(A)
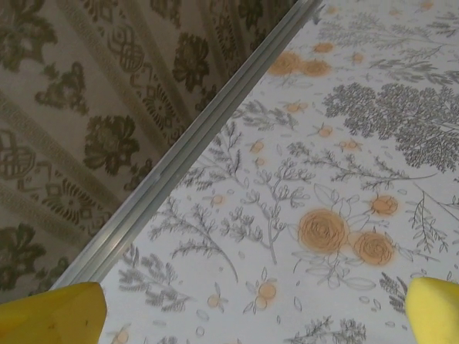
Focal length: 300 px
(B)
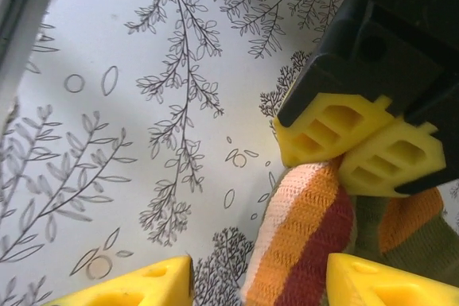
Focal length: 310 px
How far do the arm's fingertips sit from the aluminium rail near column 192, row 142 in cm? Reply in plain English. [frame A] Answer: The aluminium rail near column 192, row 142 is located 25 centimeters from the end effector's fingertips.
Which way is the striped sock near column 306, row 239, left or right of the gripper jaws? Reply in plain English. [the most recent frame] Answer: Compared with the jaws, the striped sock near column 306, row 239 is off to the right.
